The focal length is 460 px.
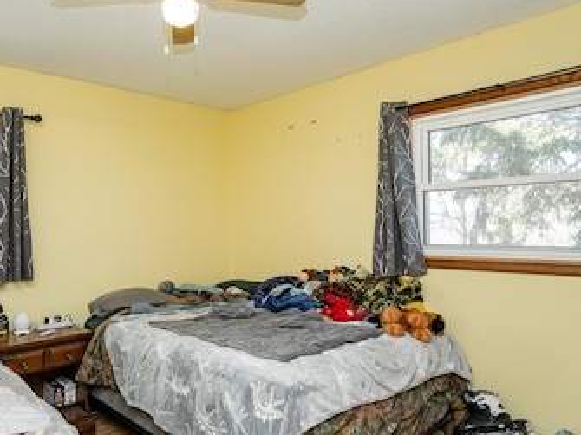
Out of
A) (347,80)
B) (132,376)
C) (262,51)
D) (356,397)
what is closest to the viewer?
(356,397)

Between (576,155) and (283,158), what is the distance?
2089 mm

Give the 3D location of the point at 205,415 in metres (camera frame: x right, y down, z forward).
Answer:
(-0.41, 0.92, 2.09)

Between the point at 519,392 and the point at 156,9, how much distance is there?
2952 mm

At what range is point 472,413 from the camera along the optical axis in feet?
9.26

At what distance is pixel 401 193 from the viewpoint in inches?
124

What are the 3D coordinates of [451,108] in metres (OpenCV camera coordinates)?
(0.98, -0.69, 3.12)

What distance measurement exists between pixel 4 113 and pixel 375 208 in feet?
8.69

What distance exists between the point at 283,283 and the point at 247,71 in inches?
63.4

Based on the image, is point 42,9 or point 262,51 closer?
point 42,9

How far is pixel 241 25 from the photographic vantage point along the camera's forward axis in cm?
267

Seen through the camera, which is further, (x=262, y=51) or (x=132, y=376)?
(x=262, y=51)

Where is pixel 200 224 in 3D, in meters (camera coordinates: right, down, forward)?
(-0.88, 0.07, 4.29)

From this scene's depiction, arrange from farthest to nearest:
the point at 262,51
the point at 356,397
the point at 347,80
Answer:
the point at 347,80
the point at 262,51
the point at 356,397

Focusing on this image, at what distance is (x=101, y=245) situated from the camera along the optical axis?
3.53 metres

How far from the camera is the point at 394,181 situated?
3.18 meters

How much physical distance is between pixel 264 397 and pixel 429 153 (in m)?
2.11

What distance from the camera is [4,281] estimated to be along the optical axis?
286cm

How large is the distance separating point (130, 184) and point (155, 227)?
0.44 m

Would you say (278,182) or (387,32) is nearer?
(387,32)

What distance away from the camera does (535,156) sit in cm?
290

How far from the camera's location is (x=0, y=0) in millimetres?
2178

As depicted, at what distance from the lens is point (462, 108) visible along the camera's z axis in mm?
3091
